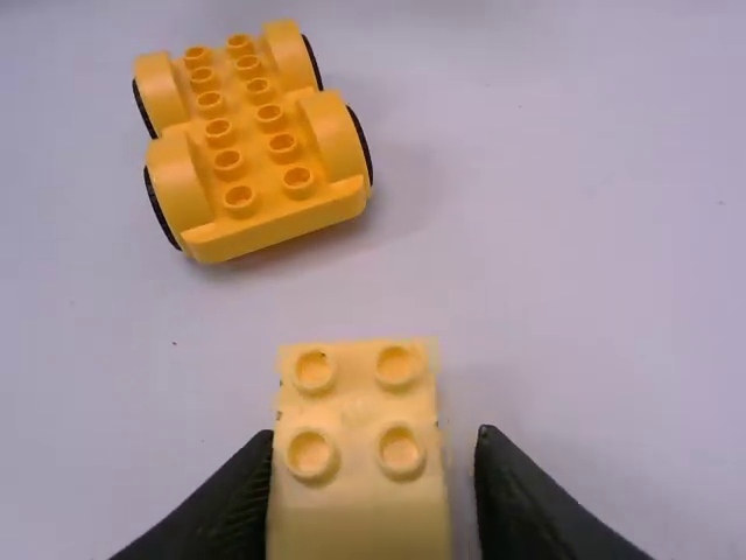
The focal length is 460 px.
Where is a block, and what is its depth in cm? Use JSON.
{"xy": [358, 492], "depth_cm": 8.1}
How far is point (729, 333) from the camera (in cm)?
11.4
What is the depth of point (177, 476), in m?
0.104
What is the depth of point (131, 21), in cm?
23.5
